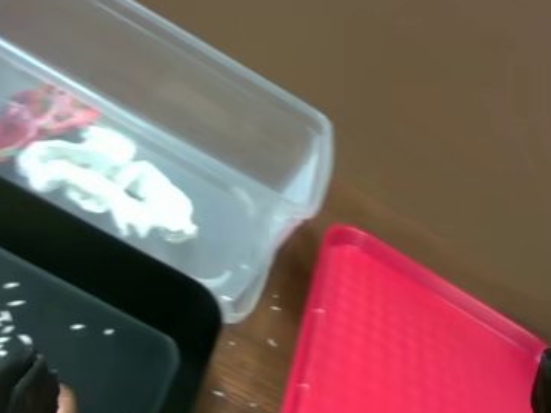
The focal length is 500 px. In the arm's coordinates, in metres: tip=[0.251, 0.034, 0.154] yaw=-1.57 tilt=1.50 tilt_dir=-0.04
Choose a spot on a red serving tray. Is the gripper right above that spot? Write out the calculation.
Red serving tray: at (411, 381)
Where the gripper would land: below the image
Gap right in the image ≈ 0.201 m
Gap up in the image ≈ 0.198 m
Image right, in the arm's axes = (cos(yaw), sin(yaw)) = (cos(-1.57), sin(-1.57)) = (0.001, -1.000)
Image up, in the arm's axes = (-sin(yaw), cos(yaw)) = (1.000, 0.001)
Move = gap right × image right + gap up × image up = 0.201 × (0.001, -1.000) + 0.198 × (1.000, 0.001) = (0.198, -0.201) m
Goal = tip + move = (0.251, 0.034) + (0.198, -0.201) = (0.449, -0.167) m
Length of the move = √(0.198² + (-0.201)²) = 0.282 m
Lined up (within 0.02 m)? 0.282 ≥ 0.02, so no
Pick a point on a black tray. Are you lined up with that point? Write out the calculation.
Black tray: at (131, 370)
Where the gripper would land: below the image
Gap right in the image ≈ -0.006 m
Gap up in the image ≈ 0.122 m
Image right, in the arm's axes = (cos(yaw), sin(yaw)) = (cos(-1.57), sin(-1.57)) = (0.001, -1.000)
Image up, in the arm's axes = (-sin(yaw), cos(yaw)) = (1.000, 0.001)
Move = gap right × image right + gap up × image up = -0.006 × (0.001, -1.000) + 0.122 × (1.000, 0.001) = (0.122, 0.006) m
Goal = tip + move = (0.251, 0.034) + (0.122, 0.006) = (0.373, 0.040) m
Length of the move = √(0.122² + 0.006²) = 0.122 m
Lined up (within 0.02 m)? 0.122 ≥ 0.02, so no
